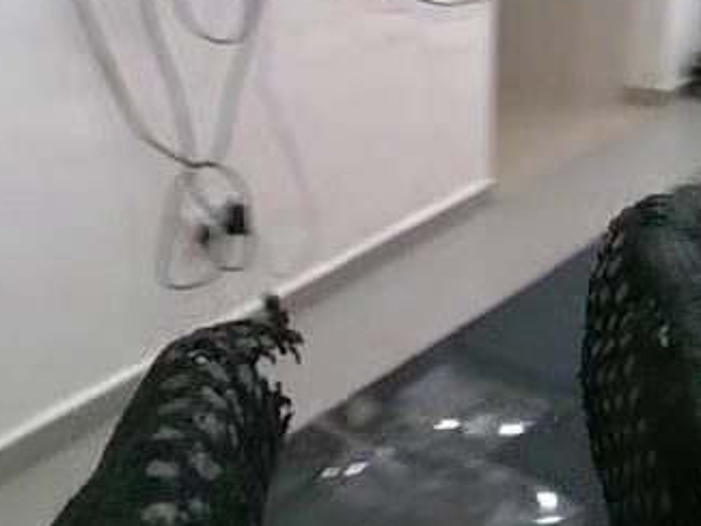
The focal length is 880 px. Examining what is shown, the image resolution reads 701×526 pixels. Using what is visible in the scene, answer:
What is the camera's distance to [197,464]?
0.072 metres

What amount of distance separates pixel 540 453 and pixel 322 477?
0.081 metres

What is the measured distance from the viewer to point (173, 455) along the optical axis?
72 millimetres

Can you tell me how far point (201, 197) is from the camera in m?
1.638

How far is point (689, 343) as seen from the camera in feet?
0.226

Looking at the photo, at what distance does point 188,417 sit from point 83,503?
0.039 ft

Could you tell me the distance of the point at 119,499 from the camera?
67 millimetres

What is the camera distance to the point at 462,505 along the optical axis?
0.297 meters

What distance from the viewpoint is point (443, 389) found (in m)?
0.365

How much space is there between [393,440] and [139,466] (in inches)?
10.66

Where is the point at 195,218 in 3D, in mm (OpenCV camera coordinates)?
(-288, -83, 1639)

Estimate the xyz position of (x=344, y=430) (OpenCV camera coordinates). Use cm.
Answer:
(-0.2, 6.6, 34.1)

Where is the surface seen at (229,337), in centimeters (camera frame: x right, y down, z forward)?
(-1.3, 0.8, 9.3)

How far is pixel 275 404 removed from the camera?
0.094 m

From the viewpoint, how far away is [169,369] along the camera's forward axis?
0.086 meters

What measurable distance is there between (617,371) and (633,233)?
0.55 inches
